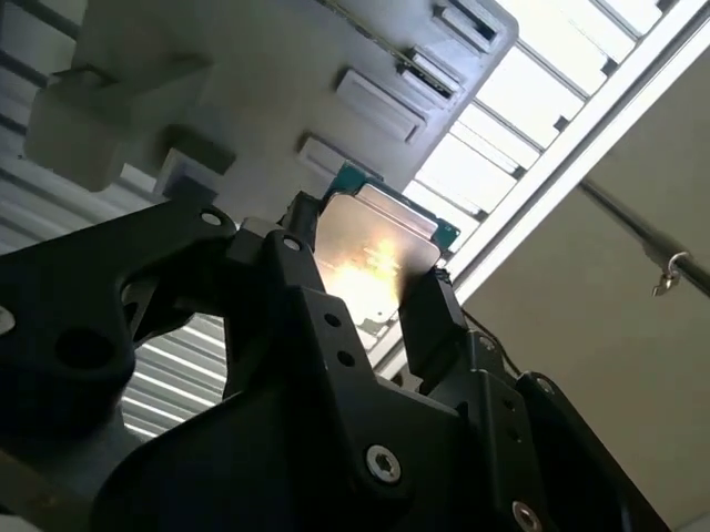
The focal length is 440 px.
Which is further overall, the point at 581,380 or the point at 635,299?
the point at 581,380

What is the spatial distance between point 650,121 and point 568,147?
1025 millimetres

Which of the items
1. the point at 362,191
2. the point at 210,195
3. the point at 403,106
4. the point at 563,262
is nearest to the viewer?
the point at 362,191

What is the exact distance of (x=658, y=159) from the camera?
1131 mm

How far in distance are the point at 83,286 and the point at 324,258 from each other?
7.7 centimetres

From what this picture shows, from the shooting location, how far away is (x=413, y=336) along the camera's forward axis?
141 mm

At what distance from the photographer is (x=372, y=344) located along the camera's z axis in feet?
1.271

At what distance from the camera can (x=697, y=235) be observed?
123.6 centimetres

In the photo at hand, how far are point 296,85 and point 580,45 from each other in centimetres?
17.4

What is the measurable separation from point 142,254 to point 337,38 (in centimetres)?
21.9

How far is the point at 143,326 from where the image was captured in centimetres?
9.3

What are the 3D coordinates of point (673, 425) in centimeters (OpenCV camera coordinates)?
(121.4, 60.8, 164.8)

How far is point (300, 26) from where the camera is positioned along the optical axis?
253 millimetres

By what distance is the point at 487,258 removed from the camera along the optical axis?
339 mm

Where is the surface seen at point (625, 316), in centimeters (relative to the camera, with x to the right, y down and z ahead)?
(85.6, 16.2, 137.4)

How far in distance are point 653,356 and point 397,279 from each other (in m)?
1.665

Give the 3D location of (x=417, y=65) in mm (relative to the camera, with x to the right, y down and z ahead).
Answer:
(35, -110, 241)

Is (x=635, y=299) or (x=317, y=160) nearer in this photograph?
(x=317, y=160)

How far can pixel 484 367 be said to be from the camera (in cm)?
10.7

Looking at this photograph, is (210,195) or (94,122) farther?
(210,195)

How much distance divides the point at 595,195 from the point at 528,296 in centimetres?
81.4

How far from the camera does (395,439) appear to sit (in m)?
0.067

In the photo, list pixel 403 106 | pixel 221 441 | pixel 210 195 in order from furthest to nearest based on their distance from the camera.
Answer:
pixel 210 195
pixel 403 106
pixel 221 441
